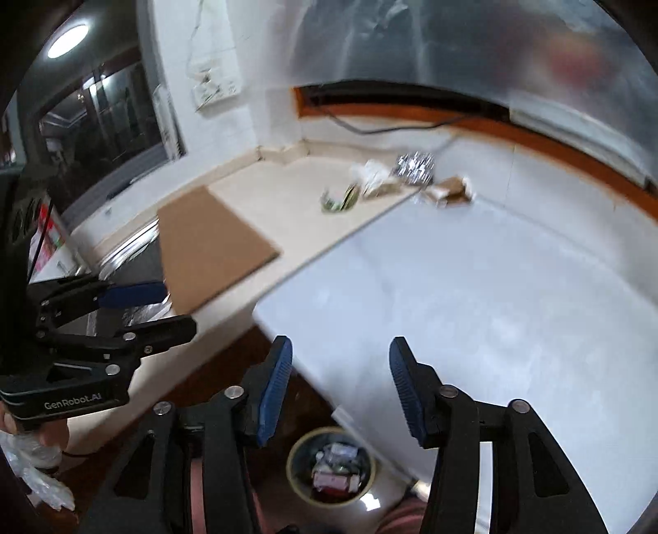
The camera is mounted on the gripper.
Query: Tell me which of the bin at <331, 463> and the spot at <288, 285> sits nearer to the lens.
Result: the spot at <288, 285>
Query: Range to the spot at <340, 186>?
Result: about 49.9 cm
Query: Between the spot at <316, 226> and the bin at <331, 463>, what's the distance?
Result: about 73.0 cm
Query: Depth-wise, the spot at <362, 334> or the spot at <316, 226>: which comes first?
Result: the spot at <362, 334>
Query: Which is nearest the camera out of the spot at <226, 219> and the spot at <535, 338>?
Result: the spot at <535, 338>
